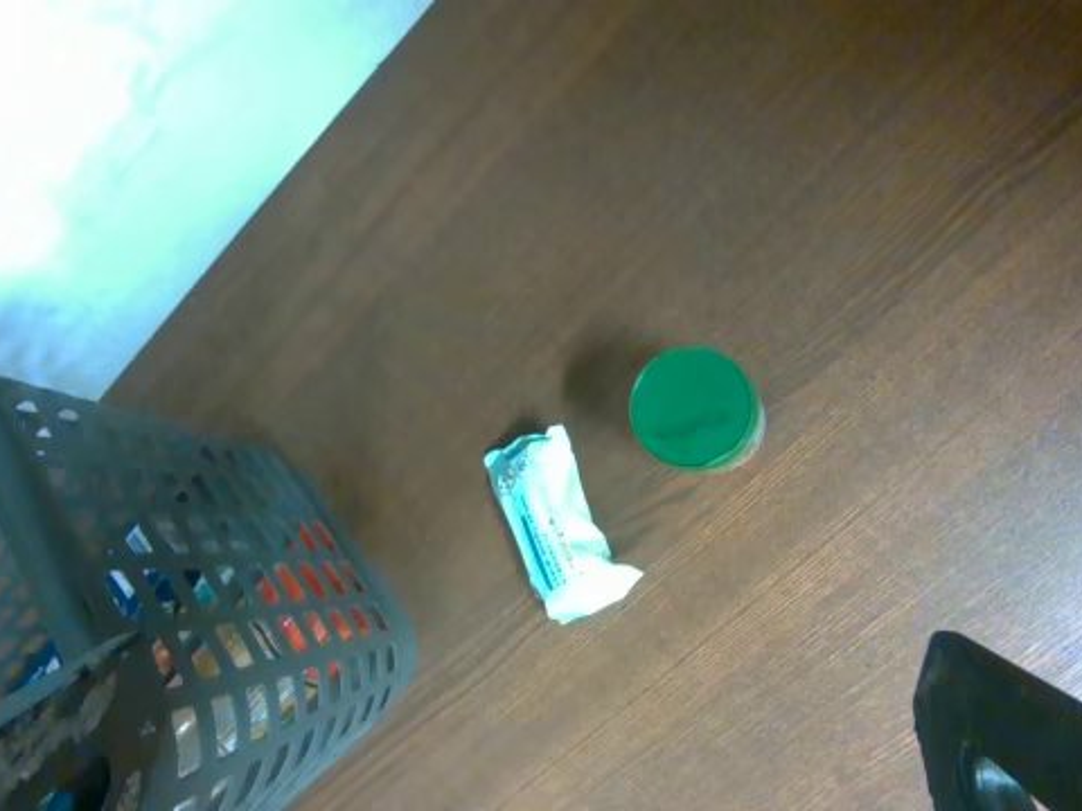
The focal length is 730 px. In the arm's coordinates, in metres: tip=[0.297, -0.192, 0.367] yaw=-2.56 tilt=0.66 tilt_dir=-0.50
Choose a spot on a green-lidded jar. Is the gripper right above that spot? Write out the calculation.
Green-lidded jar: pixel (695, 408)
Spot straight below the gripper: (761, 544)
Offset right in the image ≈ -0.025 m
Offset up in the image ≈ 0.074 m
Image right, in the arm's axes = (cos(yaw), sin(yaw)) = (cos(-2.56), sin(-2.56)) = (-0.836, -0.549)
Image up, in the arm's axes = (-sin(yaw), cos(yaw)) = (0.549, -0.836)
Move = offset right · image right + offset up · image up = -0.025 · (-0.836, -0.549) + 0.074 · (0.549, -0.836) = (0.062, -0.048) m
New position = tip + move = (0.297, -0.192) + (0.062, -0.048) = (0.359, -0.240) m
Distance to move = √(0.062² + (-0.048)²) = 0.078 m
Lined up (within 0.02 m)? 0.078 ≥ 0.02, so no
